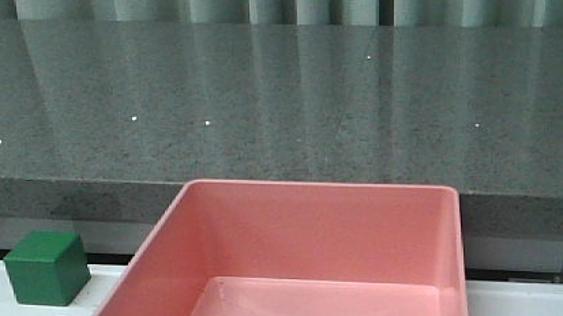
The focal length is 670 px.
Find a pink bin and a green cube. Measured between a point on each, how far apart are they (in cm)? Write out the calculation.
Pink bin: at (256, 281), depth ~ 63.2 cm
Green cube: at (48, 269), depth ~ 59.0 cm
Offset across the image ~ 17.7 cm
Depth offset = 63.2 - 59.0 = 4.2 cm
Straight-line distance = sqrt(offset across the image**2 + depth offset**2) = sqrt(17.7**2 + 4.2**2) = 18.2 cm
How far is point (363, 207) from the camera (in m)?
0.586
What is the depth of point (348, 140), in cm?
69.9
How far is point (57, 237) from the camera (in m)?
0.622
